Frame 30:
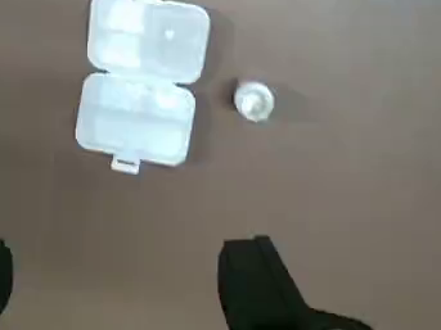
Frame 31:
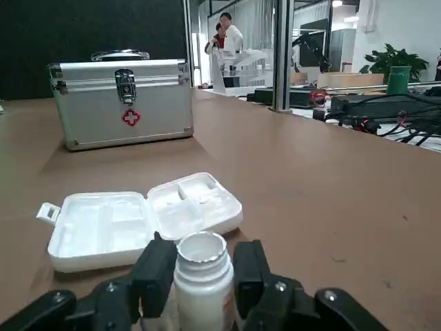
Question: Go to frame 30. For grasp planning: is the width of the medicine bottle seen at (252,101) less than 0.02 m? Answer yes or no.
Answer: No

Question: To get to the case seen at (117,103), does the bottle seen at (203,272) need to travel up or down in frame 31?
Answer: Up

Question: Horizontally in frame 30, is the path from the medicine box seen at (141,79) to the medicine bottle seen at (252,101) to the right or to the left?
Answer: Right

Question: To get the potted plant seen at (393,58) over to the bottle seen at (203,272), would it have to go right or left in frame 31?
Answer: Left

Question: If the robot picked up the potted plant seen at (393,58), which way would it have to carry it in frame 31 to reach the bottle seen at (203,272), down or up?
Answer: Down

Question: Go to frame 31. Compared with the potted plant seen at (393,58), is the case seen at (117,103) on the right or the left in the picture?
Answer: Left

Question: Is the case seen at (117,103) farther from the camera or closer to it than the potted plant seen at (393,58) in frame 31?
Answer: Closer

